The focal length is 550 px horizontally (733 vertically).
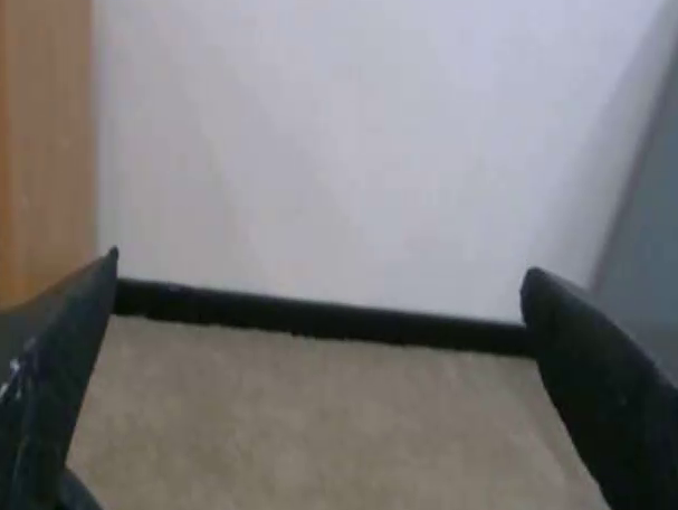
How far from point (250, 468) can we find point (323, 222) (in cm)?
31.3

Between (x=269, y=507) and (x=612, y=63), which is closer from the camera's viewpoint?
(x=269, y=507)

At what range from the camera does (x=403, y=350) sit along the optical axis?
3.098 ft

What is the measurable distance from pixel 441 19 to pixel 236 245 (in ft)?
1.253

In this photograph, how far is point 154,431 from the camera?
0.662 meters

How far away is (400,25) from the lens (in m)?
0.786

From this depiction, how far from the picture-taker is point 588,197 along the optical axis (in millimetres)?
954

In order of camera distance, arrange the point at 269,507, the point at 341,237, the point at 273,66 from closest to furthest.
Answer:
the point at 269,507, the point at 273,66, the point at 341,237

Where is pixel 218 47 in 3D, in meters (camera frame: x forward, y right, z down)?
(0.731, -0.164, -0.209)

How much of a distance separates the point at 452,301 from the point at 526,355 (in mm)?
182

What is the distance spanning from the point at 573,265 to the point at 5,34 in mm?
917

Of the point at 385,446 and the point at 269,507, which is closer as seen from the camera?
the point at 269,507

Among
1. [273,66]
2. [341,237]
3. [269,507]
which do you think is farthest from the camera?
[341,237]

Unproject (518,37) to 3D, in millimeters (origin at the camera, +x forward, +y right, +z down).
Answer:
(835, 256, -235)

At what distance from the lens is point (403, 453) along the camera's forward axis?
2.498 ft

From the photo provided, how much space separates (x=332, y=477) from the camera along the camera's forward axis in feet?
2.271

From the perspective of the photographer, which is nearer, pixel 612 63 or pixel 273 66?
pixel 273 66

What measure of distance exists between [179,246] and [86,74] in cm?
25.6

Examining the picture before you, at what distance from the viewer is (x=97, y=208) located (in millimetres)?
755

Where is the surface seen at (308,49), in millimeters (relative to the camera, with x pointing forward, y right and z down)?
(763, -44, -211)

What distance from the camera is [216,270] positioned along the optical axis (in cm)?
83.1

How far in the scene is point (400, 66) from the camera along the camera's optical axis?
2.640ft

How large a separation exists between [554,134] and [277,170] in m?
0.437
